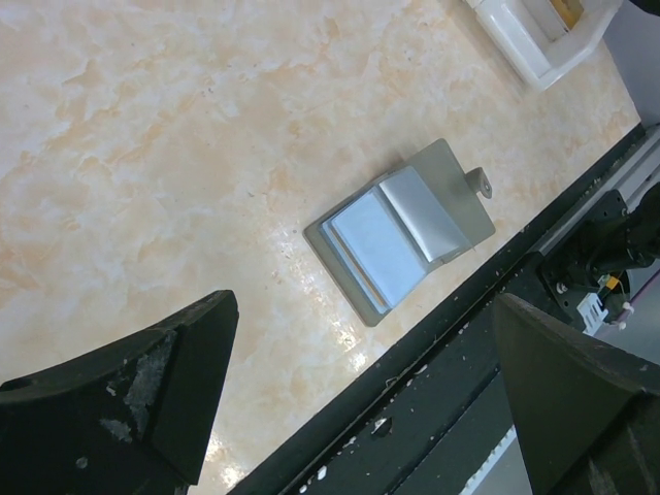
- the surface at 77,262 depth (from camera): 30.7 centimeters
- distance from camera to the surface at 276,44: 39.1 centimeters
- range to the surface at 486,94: 49.4 centimeters
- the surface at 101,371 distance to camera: 8.4 centimeters
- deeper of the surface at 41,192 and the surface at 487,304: the surface at 487,304
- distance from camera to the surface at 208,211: 34.7 centimeters
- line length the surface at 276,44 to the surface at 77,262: 23.8 centimeters
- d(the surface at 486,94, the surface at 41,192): 43.5 centimeters
